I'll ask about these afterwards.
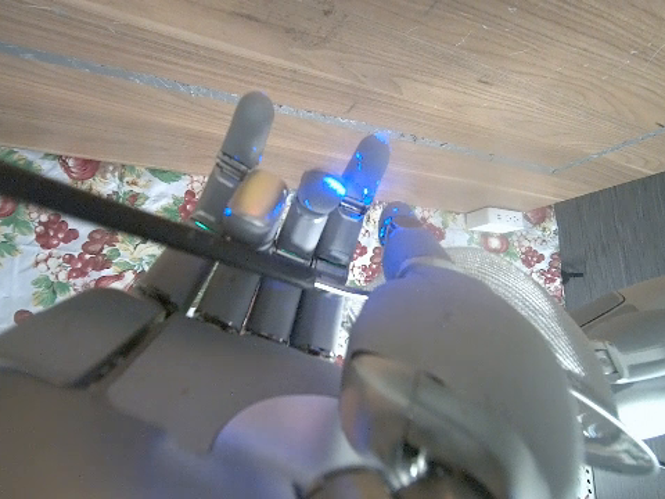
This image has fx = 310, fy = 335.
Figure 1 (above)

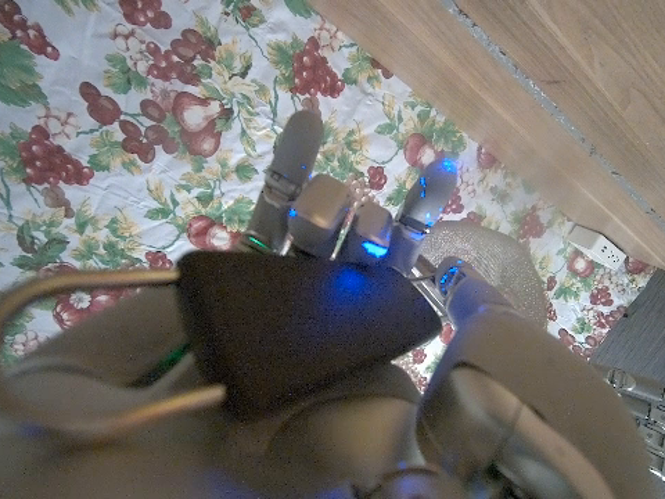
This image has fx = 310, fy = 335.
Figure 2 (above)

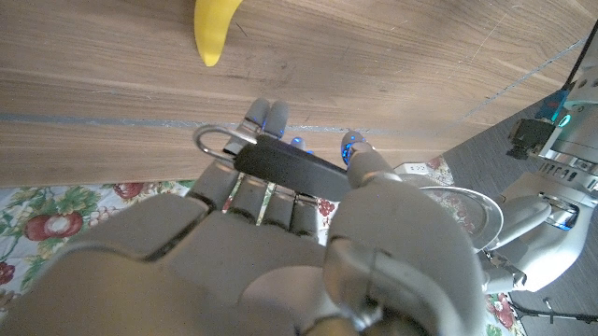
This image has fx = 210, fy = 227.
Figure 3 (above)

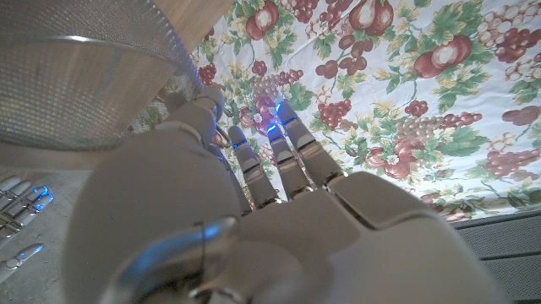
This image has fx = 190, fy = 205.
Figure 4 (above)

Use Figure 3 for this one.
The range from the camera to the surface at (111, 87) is 30 cm.
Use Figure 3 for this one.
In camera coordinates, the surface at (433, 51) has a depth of 36 cm.
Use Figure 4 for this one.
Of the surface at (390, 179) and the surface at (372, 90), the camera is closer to the surface at (372, 90).
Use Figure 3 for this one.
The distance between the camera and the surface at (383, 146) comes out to 67 cm.
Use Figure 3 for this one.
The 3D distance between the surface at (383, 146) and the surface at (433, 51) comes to 33 cm.
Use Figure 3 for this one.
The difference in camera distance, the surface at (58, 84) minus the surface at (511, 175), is -131 cm.
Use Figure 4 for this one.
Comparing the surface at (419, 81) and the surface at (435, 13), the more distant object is the surface at (419, 81).
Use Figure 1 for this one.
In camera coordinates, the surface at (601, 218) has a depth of 177 cm.
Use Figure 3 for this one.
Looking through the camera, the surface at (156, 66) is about 29 cm away.
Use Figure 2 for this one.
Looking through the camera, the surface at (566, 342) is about 83 cm away.
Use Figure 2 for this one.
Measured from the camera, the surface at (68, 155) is 52 cm away.
